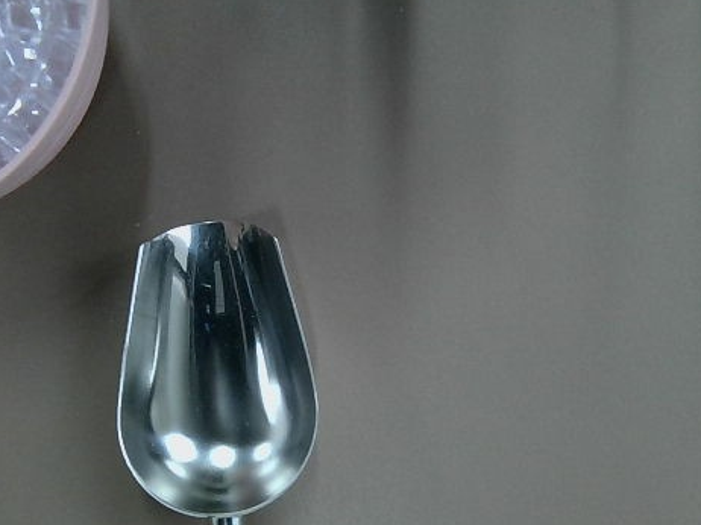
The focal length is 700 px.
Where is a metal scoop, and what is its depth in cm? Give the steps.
Location: (216, 425)
Endpoints: (131, 468), (301, 468)
Apparent span = 301 - 131 = 170 px
True span ≈ 8.1 cm
Distance = focal length * true span / apparent span = 700 * 8.1 / 170 = 33.4 cm
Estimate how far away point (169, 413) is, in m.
0.341
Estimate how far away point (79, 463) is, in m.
0.383
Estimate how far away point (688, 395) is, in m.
0.366
